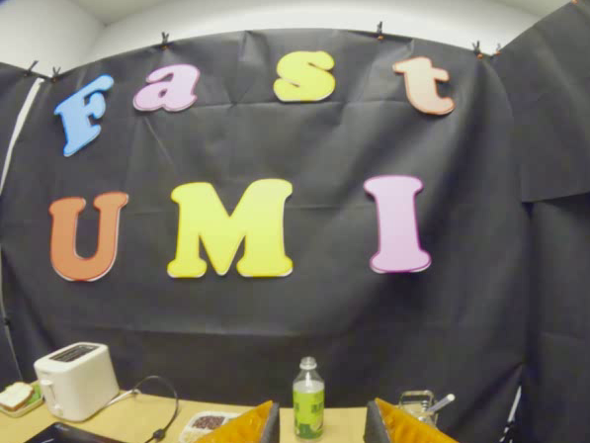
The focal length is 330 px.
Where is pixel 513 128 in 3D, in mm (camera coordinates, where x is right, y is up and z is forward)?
(732, 417, 879)

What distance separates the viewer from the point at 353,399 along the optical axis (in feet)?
2.538

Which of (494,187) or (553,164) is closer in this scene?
(553,164)

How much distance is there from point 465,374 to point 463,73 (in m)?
1.207

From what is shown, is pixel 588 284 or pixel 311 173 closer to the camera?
pixel 588 284

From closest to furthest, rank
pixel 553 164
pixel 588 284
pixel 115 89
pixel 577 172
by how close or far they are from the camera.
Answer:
pixel 588 284 < pixel 577 172 < pixel 553 164 < pixel 115 89

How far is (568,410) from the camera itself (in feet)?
1.336

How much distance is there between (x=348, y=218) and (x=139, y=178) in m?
0.658

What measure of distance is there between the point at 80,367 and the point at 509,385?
124.5cm

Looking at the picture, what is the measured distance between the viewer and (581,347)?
0.443 meters

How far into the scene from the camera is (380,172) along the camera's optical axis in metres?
0.906

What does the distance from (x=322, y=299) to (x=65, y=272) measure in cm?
82.2

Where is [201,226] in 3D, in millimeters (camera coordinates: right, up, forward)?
(-272, -10, 899)

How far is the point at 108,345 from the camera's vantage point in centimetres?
80.9

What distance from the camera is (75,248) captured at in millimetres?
840

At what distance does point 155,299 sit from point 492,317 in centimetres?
101.3

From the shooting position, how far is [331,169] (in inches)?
35.97

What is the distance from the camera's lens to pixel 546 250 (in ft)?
2.159

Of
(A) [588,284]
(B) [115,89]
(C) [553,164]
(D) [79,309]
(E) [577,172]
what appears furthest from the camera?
(B) [115,89]

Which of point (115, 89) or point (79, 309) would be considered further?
point (115, 89)

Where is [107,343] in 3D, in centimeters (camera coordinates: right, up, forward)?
(-60.8, -39.7, 81.0)

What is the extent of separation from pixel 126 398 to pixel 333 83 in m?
1.240

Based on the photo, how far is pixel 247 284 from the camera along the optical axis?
86.1 centimetres
